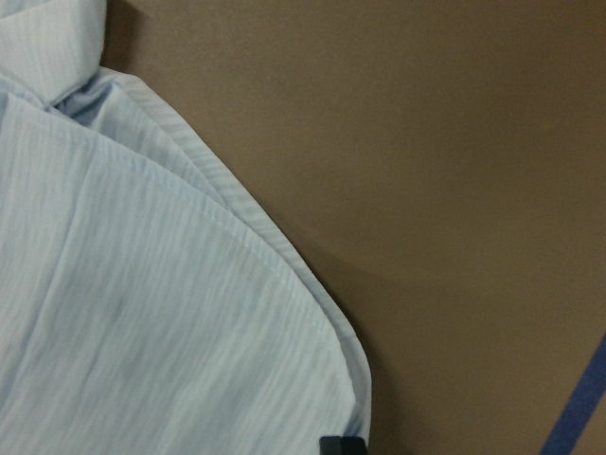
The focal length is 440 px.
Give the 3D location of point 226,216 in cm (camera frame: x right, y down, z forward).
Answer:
(-3.3, -0.4, 18.8)

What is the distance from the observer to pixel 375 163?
7.12 inches

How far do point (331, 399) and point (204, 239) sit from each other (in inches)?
3.32

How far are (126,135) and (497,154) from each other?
15.6 centimetres

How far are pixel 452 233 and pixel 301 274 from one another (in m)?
0.063

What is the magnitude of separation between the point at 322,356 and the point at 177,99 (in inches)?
5.01

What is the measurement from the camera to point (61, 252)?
199 mm

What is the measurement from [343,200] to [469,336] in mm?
75

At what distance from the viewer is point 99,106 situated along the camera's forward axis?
7.53 inches

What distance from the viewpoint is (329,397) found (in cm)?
17.4

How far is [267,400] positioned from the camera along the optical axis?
7.29 inches

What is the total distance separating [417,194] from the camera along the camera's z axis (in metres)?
0.178

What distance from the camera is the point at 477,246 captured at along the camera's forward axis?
0.574 feet

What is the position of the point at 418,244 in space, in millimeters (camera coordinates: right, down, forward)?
(47, 7, 179)

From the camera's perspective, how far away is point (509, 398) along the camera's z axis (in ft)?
0.570

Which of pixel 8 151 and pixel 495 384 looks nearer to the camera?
pixel 495 384

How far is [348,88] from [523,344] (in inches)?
4.90

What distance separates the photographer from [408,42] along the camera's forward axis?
7.01 inches

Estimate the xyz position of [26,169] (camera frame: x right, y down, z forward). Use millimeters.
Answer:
(-127, -26, 200)

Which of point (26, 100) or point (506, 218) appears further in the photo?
point (26, 100)

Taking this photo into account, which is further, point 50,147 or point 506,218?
point 50,147
